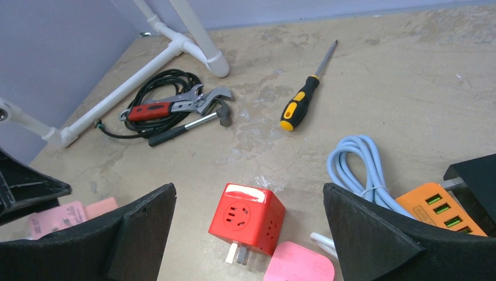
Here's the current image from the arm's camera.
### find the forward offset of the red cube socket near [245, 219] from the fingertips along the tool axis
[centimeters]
Roughly 3.9 cm ahead of the tips.

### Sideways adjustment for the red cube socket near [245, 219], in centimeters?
It comes to 0.5 cm left.

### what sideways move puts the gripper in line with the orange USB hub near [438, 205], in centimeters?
16.5 cm right or so.

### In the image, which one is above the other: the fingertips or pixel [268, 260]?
The fingertips appear above pixel [268, 260] in the image.

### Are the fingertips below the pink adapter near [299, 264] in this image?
No.

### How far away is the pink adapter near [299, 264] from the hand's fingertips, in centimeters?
Looks like 15.4 cm.

